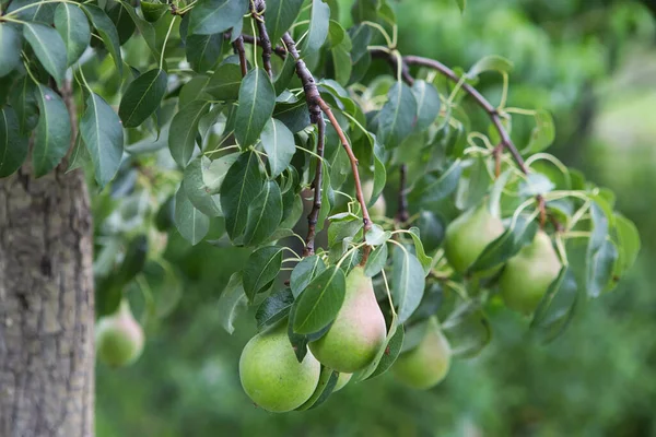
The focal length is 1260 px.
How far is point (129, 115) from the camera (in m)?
1.115
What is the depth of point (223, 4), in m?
1.004
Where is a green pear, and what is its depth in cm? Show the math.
Position in the image: (353, 328)
Opposite edges: (339, 371), (370, 278)
Size in pixels = sqrt((370 - 339)**2 + (371 - 278)**2) = 98 px
True size ~ 7.8 cm
Depth = focal length * true size / size in pixels = 1260 * 7.8 / 98 = 100.3 cm
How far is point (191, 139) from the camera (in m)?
1.153
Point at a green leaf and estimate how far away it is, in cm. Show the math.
Position in the image: (102, 138)
Opposite edges: (94, 93), (108, 180)
Size in pixels = sqrt((108 - 94)**2 + (180 - 93)**2) = 88 px
True size ~ 7.3 cm
Depth = focal length * true size / size in pixels = 1260 * 7.3 / 88 = 104.5 cm
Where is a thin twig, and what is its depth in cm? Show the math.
Position in the image: (315, 115)
Opposite edges: (289, 34), (367, 257)
Size in pixels = sqrt((367 - 289)**2 + (257 - 34)**2) = 236 px
True size ~ 19.5 cm
Depth = focal length * true size / size in pixels = 1260 * 19.5 / 236 = 104.1 cm
